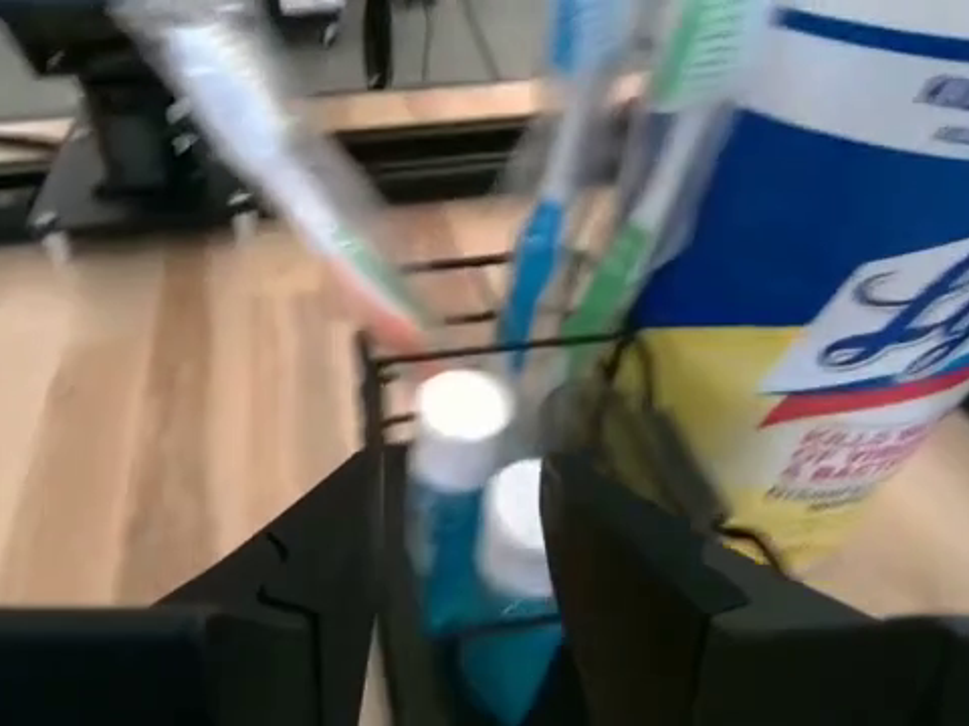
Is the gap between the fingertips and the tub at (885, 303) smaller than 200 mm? Yes
